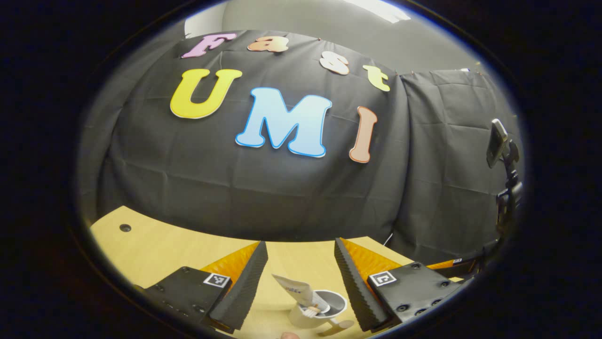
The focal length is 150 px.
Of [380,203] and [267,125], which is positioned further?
[380,203]

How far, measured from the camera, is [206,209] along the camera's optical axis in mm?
560

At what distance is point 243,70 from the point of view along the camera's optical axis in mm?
582

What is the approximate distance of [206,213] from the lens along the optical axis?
1.839ft

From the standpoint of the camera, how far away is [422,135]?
0.80m

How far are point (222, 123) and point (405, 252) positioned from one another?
1.42 meters

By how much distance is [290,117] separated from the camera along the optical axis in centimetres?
66.9

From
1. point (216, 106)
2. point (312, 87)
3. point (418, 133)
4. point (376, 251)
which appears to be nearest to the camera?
point (376, 251)

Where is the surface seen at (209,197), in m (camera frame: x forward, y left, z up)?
(0.568, 0.398, -0.118)

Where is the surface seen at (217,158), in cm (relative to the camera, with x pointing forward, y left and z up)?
(58.2, 36.0, 7.1)

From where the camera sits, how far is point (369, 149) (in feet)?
2.60

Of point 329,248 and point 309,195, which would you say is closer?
point 329,248

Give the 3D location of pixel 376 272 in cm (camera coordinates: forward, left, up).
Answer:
(7.1, -5.2, -7.6)

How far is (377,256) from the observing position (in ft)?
0.31

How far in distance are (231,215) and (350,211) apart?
2.016 feet

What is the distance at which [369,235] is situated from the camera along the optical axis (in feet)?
2.79

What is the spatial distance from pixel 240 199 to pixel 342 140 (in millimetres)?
588

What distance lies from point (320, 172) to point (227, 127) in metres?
0.49

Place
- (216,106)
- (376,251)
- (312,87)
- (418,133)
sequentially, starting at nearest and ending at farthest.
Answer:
(376,251) < (216,106) < (312,87) < (418,133)

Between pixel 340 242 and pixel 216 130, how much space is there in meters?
0.68

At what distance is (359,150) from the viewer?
0.77 m

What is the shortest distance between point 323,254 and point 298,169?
16.97 inches
